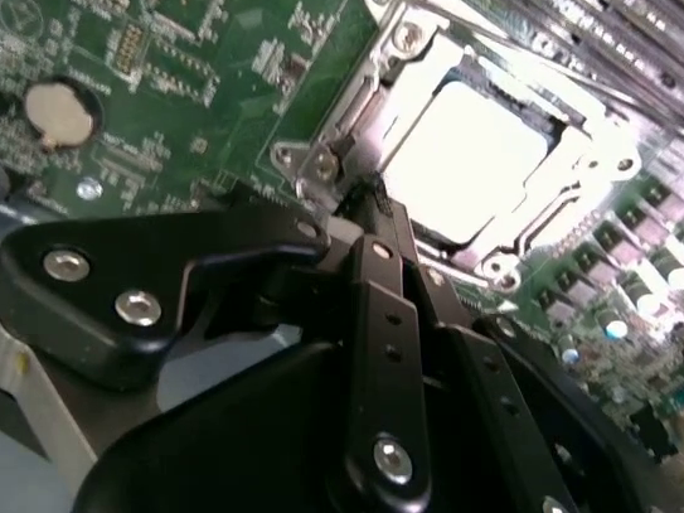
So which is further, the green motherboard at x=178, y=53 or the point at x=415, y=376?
green motherboard at x=178, y=53

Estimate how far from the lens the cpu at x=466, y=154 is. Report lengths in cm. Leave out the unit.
15.2

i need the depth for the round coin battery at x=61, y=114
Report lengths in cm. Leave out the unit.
15.1

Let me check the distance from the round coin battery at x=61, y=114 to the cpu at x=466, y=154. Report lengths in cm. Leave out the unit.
12.5

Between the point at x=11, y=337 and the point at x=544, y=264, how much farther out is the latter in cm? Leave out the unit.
11.1

